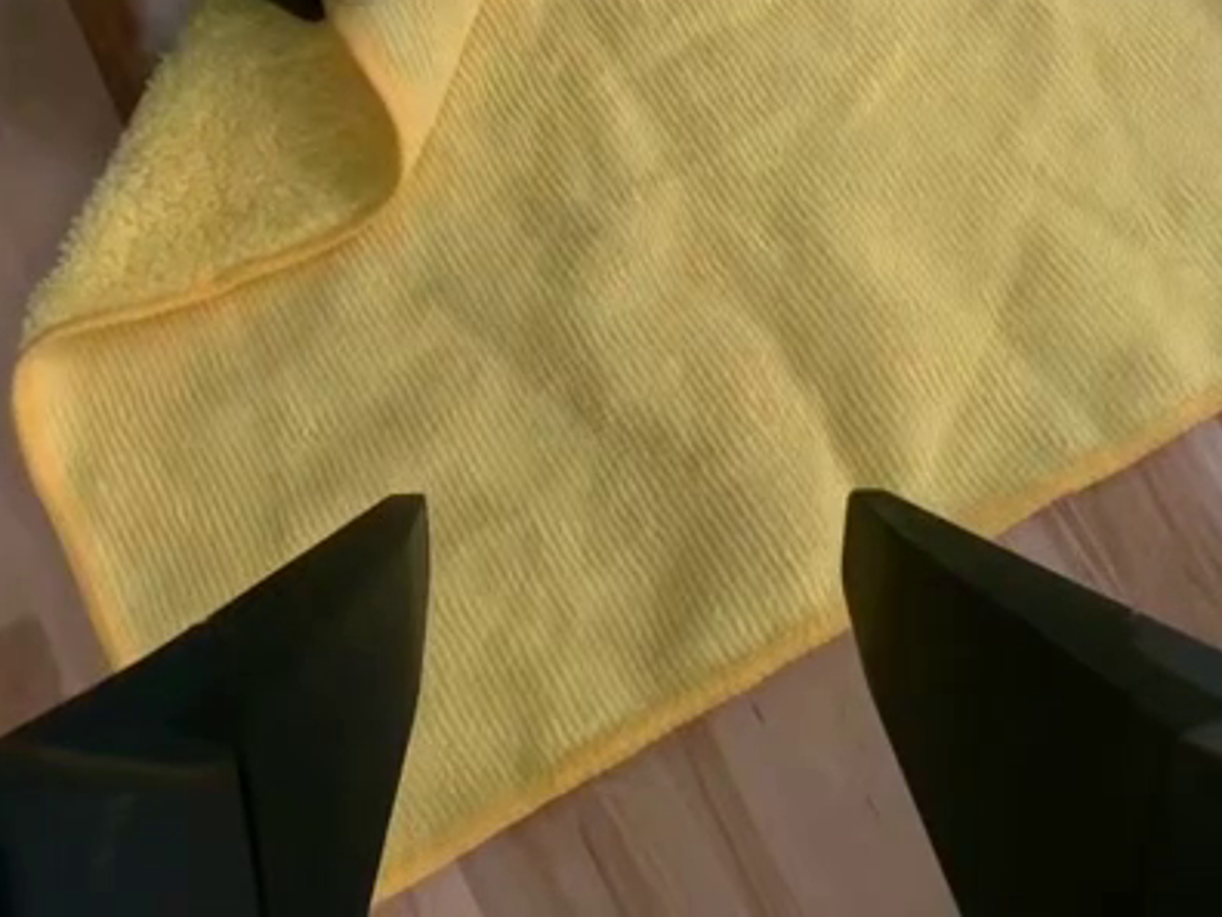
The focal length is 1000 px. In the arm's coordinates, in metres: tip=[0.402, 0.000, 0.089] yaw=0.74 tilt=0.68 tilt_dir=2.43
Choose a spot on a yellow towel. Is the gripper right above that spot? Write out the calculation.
Yellow towel: pixel (847, 155)
Where the gripper would land: (651, 609)
Gap right in the image ~ 0.047 m
Gap up in the image ~ 0.101 m
Image right, in the arm's axes = (cos(yaw), sin(yaw)) = (cos(0.74), sin(0.74)) = (0.738, 0.674)
Image up, in the arm's axes = (-sin(yaw), cos(yaw)) = (-0.674, 0.738)
Move = gap right * image right + gap up * image up = 0.047 * (0.738, 0.674) + 0.101 * (-0.674, 0.738) = (-0.033, 0.106) m
Target = tip + move = (0.402, 0.000) + (-0.033, 0.106) = (0.369, 0.106) m
Length of the move = sqrt((-0.033)**2 + 0.106**2) = 0.111 m
Lined up (within 0.02 m)? 0.111 >= 0.02, so no
